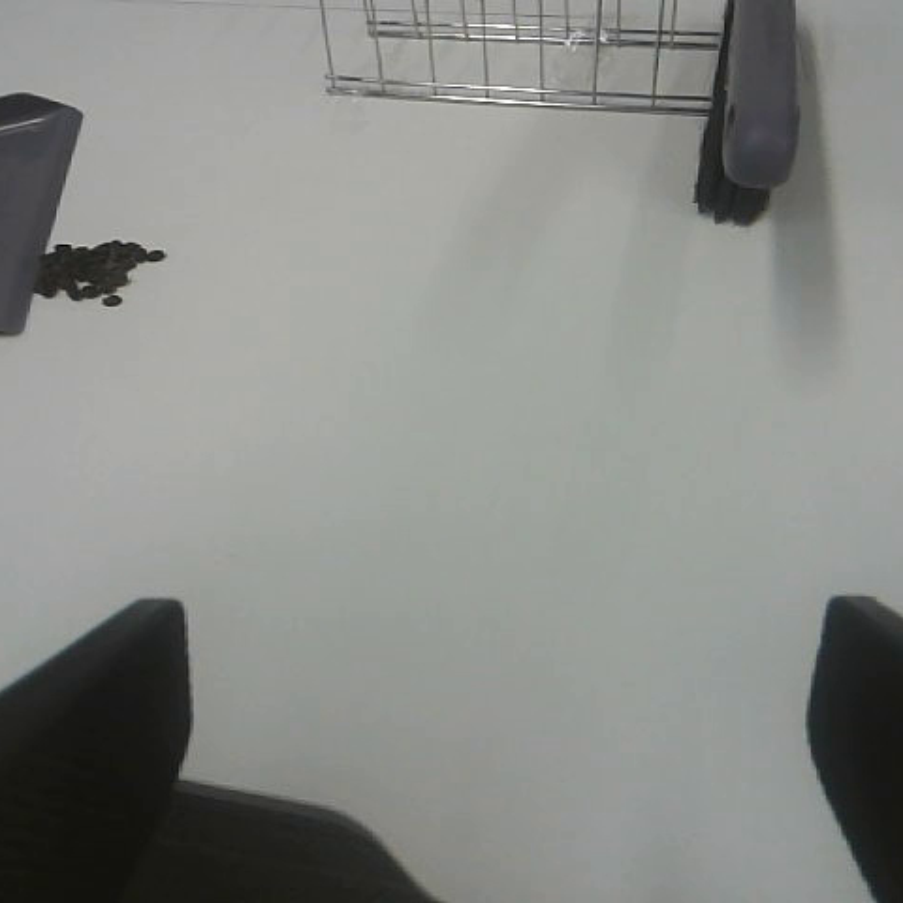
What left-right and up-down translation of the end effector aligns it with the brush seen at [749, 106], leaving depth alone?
Right 10.1 centimetres, then up 5.5 centimetres
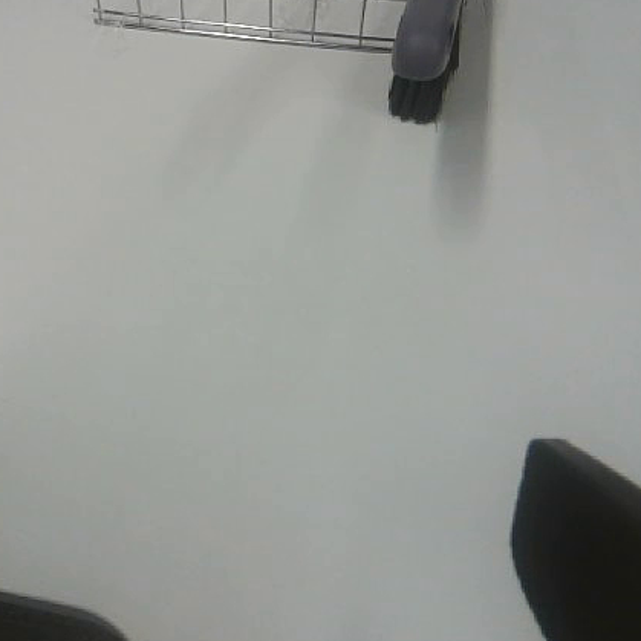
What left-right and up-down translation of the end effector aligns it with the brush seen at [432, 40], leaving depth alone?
Right 9.2 centimetres, then up 5.5 centimetres
